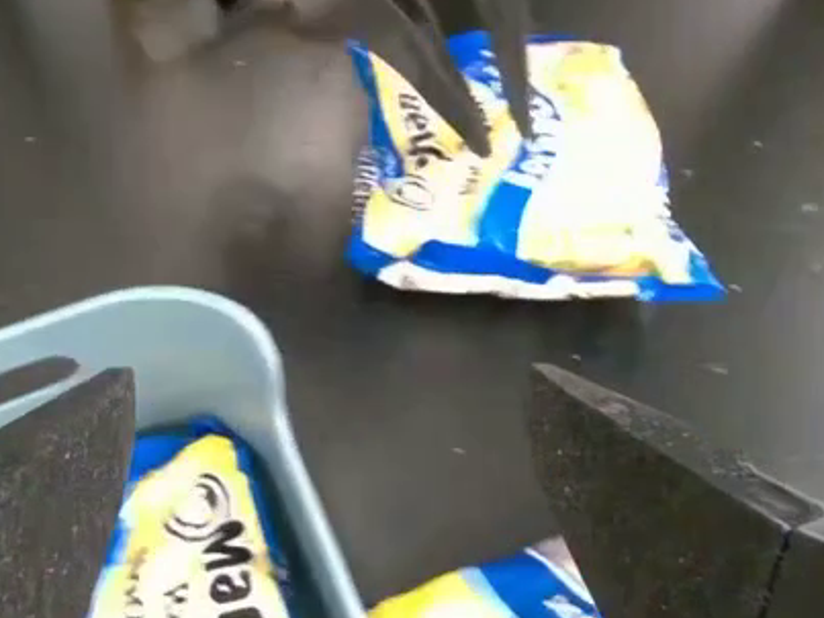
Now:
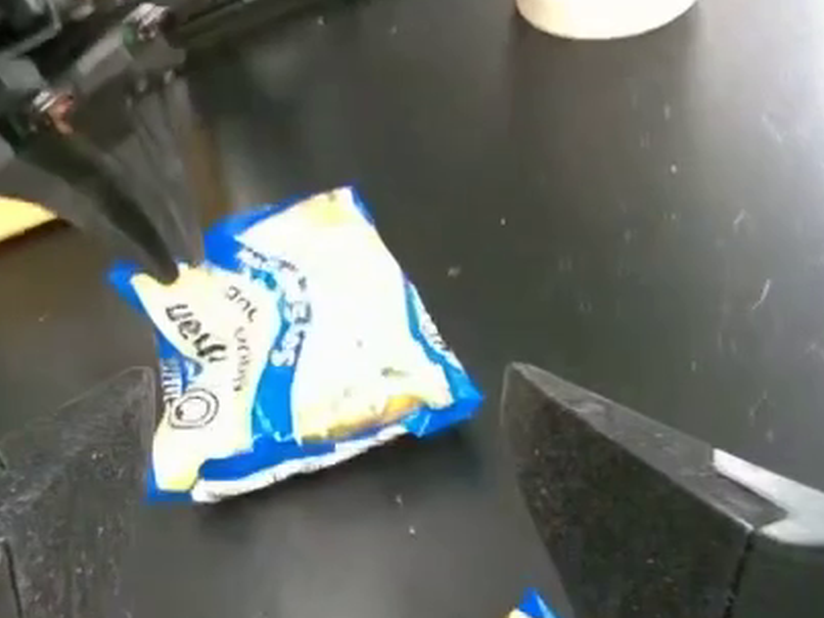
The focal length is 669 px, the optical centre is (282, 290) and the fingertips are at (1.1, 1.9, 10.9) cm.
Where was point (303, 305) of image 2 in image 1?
[551, 139]
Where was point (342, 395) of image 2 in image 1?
[574, 235]
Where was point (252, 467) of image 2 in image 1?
[461, 267]
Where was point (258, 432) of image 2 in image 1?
[483, 236]
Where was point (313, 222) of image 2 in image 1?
[577, 65]
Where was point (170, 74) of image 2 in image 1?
out of view
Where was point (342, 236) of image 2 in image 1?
[605, 87]
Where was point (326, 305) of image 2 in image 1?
[573, 147]
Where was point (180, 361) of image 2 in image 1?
[391, 153]
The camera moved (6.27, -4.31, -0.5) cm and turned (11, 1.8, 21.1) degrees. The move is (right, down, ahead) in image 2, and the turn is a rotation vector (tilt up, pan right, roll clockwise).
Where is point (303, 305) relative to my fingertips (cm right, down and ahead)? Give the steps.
In image 1: (551, 139)
Lens distortion: small
Corrected for the turn = (551, 139) rotated by (-11, -1.8, -21.1) degrees = (472, 190)
Shift in x = 472 - 303 = 169 px
Pixels from centre = 472 - 282 = 190 px
Depth = (focal length · move right - pixels from centre · move ahead) / shift = (669 · 6.27 - 190 · (-0.5)) / 169 = (4194.63 - (-95)) / 169 = 4289.63 / 169 = 25.4 cm
Right of the camera = (x - centre x) · depth / focal length = (303 - 282) · 25.4 / 669 = 0.8 cm
Down from the camera = (y - centre y) · depth / focal length = (305 - 290) · 25.4 / 669 = 0.6 cm
From the fingertips = (right, down, depth) - fingertips = (0.8, 0.6, 25.4) - (1.1, 1.9, 10.9) = (-0.3, -1.3, 14.5) cm
Between the fingers? no
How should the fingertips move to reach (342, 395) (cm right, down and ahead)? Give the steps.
In image 1: (574, 235)
Lens distortion: small
Corrected for the turn = (574, 235) rotated by (-11, -1.8, -21.1) degrees = (531, 265)
Shift in x = 531 - 342 = 189 px
Pixels from centre = 531 - 282 = 249 px
Depth = (focal length · move right - pixels from centre · move ahead) / shift = (669 · 6.27 - 249 · (-0.5)) / 189 = (4194.63 - (-124.5)) / 189 = 4319.13 / 189 = 22.9 cm
Right of the camera = (x - centre x) · depth / focal length = (342 - 282) · 22.9 / 669 = 2.1 cm
Down from the camera = (y - centre y) · depth / focal length = (395 - 290) · 22.9 / 669 = 3.6 cm
From the fingertips = (right, down, depth) - fingertips = (2.1, 3.6, 22.9) - (1.1, 1.9, 10.9) = (1.0, 1.7, 12.0) cm
Between the fingers? no
